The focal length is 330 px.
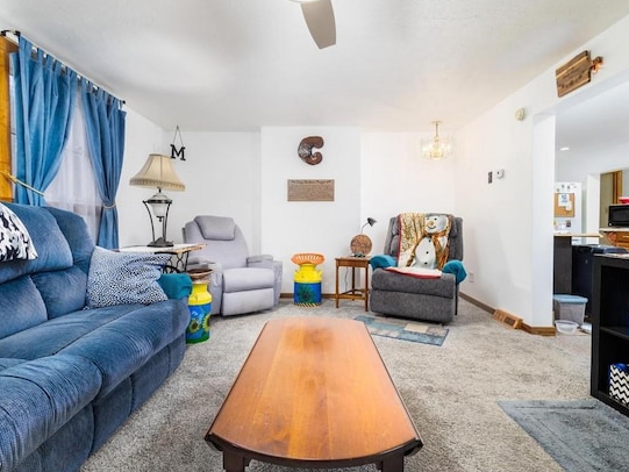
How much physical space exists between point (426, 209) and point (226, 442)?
4.19 meters

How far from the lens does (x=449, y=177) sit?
178 inches

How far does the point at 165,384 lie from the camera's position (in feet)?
6.17

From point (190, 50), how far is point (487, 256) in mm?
3499

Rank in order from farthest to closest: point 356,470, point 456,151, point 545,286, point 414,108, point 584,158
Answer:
point 584,158
point 456,151
point 414,108
point 545,286
point 356,470

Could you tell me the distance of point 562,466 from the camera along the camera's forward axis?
4.17 feet

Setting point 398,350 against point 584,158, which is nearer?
point 398,350

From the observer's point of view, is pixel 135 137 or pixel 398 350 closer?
pixel 398 350

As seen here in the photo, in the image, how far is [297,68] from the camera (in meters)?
2.60

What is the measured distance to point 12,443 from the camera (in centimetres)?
82

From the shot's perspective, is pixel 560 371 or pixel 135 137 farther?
pixel 135 137

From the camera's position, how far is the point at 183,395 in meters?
1.76

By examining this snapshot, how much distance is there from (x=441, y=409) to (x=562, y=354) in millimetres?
1409

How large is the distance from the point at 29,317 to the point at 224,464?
1.31 metres

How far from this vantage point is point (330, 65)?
2.56m

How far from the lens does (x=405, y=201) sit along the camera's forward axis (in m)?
4.55

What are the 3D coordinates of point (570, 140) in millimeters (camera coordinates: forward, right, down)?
(5133, 3964, -1492)

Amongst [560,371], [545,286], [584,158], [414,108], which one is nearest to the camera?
[560,371]

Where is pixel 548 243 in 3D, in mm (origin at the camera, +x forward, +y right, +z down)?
(2924, 2059, 65)

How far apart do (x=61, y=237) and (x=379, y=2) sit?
222 cm

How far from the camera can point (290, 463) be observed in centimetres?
78

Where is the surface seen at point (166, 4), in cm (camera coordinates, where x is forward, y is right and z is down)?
(182, -83, -131)

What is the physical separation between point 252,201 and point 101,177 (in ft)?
6.32
